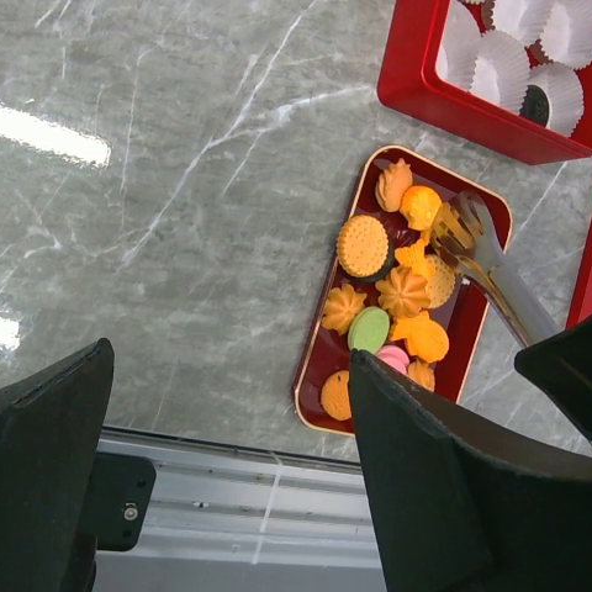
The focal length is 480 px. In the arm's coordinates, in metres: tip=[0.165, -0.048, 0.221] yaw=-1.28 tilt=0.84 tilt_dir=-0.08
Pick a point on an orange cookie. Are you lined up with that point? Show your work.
Orange cookie: pixel (337, 385)
Spot straight below the gripper: (131, 292)
Gap right in the picture ≈ 0.167 m
Gap up in the picture ≈ -0.082 m
Picture right, in the arm's axes = (cos(yaw), sin(yaw)) = (cos(-1.28), sin(-1.28)) = (0.287, -0.958)
Picture up, in the arm's axes = (-sin(yaw), cos(yaw)) = (0.958, 0.287)
Move = gap right × picture right + gap up × picture up = 0.167 × (0.287, -0.958) + (-0.082) × (0.958, 0.287) = (-0.031, -0.184) m
Goal = tip + move = (0.165, -0.048) + (-0.031, -0.184) = (0.134, -0.232) m
Length of the move = √((-0.031)² + (-0.184)²) = 0.187 m
Lined up (within 0.02 m)? 0.187 ≥ 0.02, so no
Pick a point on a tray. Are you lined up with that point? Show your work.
Tray: pixel (326, 354)
Spot straight below the gripper: (131, 292)
Gap right in the picture ≈ 0.160 m
Gap up in the picture ≈ -0.056 m
Picture right, in the arm's axes = (cos(yaw), sin(yaw)) = (cos(-1.28), sin(-1.28)) = (0.287, -0.958)
Picture up, in the arm's axes = (-sin(yaw), cos(yaw)) = (0.958, 0.287)
Move = gap right × picture right + gap up × picture up = 0.160 × (0.287, -0.958) + (-0.056) × (0.958, 0.287) = (-0.008, -0.169) m
Goal = tip + move = (0.165, -0.048) + (-0.008, -0.169) = (0.157, -0.217) m
Length of the move = √((-0.008)² + (-0.169)²) = 0.169 m
Lined up (within 0.02 m)? 0.169 ≥ 0.02, so no
